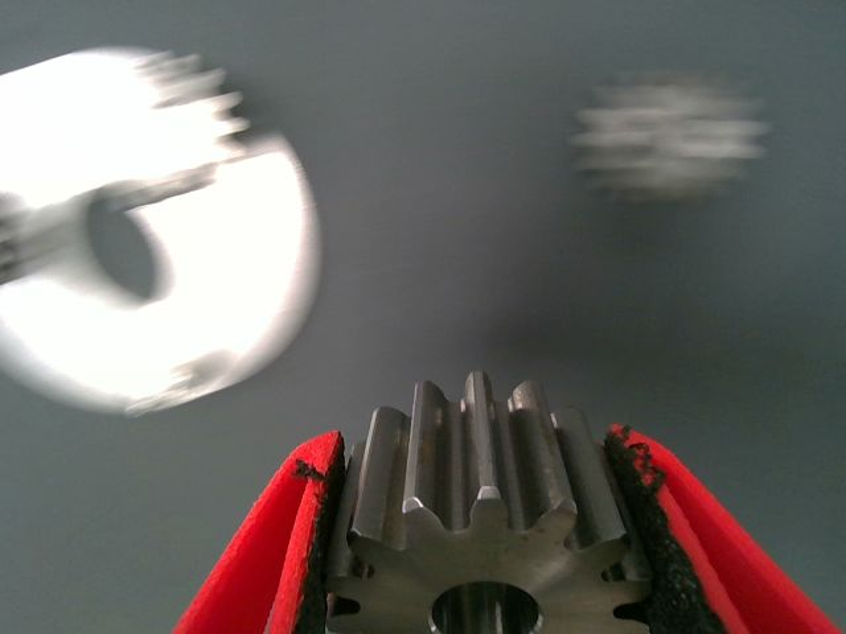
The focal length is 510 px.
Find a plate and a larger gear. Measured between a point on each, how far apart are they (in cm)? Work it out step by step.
Plate: pixel (253, 252), depth ≈ 19.7 cm
Larger gear: pixel (476, 522), depth ≈ 6.9 cm
Difference in the image plane ≈ 9.1 cm
Depth difference = 19.7 - 6.9 = 12.8 cm
Total distance = √(difference in the image plane² + depth difference²) = √(9.1² + 12.8²) = 15.7 cm
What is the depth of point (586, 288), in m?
0.21
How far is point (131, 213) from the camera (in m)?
0.20
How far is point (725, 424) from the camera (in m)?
0.23
